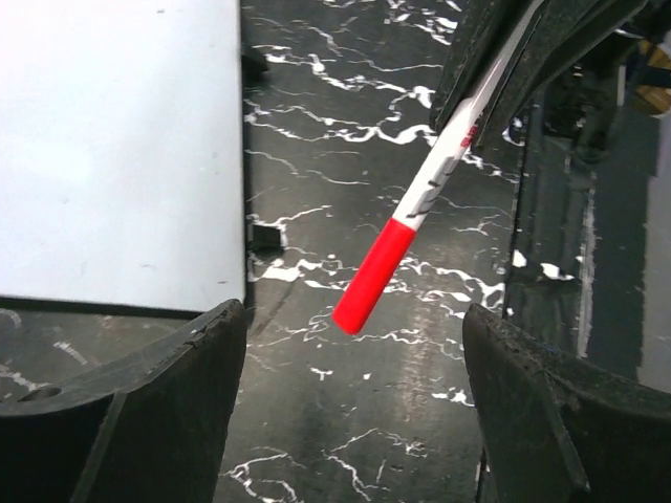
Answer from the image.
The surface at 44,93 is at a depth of 234 millimeters.
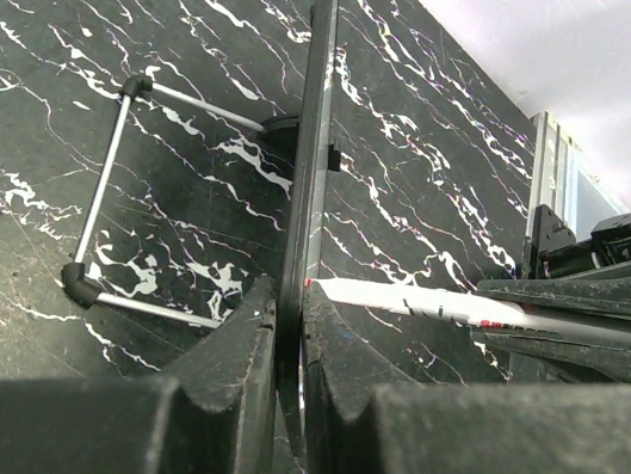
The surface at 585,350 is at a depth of 168 millimeters.
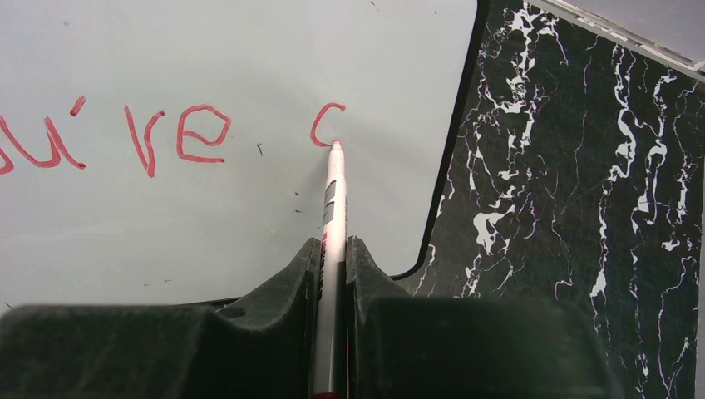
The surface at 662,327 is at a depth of 345 millimeters.
